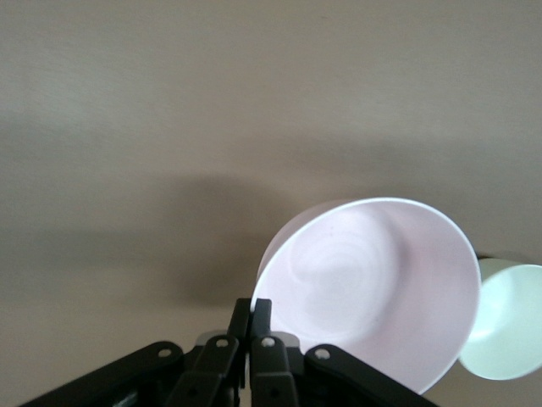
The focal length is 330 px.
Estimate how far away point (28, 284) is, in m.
0.268
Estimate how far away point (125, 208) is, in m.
0.265
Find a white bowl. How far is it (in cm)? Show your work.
Location: (505, 317)
Edges: (500, 259), (500, 380)
Size in the image = 380 − 259 = 121 px
True size ≈ 11.8 cm
Distance from the camera = focal length × true size / size in the image = 330 × 11.8 / 121 = 32.2 cm
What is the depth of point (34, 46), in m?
0.233
